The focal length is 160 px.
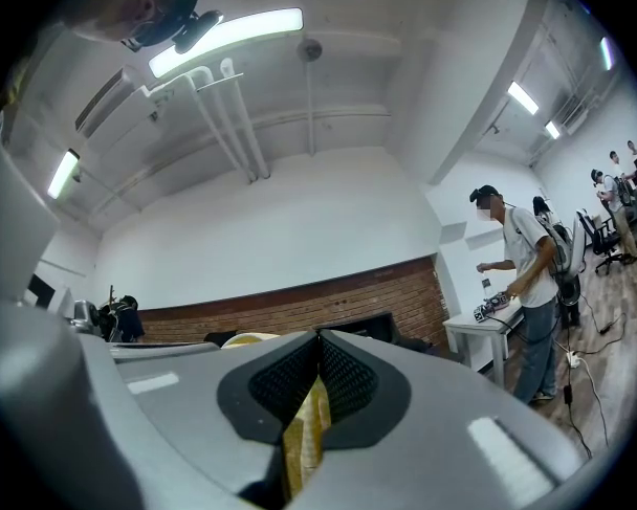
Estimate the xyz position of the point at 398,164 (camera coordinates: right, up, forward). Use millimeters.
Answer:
(1068, 1208, 1809)

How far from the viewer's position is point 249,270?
1.455 m

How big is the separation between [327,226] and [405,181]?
1206mm

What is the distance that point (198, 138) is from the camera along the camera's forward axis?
1393 millimetres

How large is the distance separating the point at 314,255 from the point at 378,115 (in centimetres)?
192.1

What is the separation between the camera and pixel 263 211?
1651 millimetres

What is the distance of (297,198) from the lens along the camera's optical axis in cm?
168.5

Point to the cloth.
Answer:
[305, 433]

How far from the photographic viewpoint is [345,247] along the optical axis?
1.490 meters

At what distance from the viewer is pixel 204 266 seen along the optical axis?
1.485 metres

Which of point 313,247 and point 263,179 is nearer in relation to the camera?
point 313,247

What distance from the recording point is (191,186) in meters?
1.864

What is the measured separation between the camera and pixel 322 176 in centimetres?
177.6

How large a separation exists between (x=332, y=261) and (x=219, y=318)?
132.4 centimetres

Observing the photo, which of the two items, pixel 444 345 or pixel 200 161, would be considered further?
pixel 200 161

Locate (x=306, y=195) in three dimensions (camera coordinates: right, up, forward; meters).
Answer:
(-0.136, 0.664, 1.693)

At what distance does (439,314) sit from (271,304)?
1.747 metres
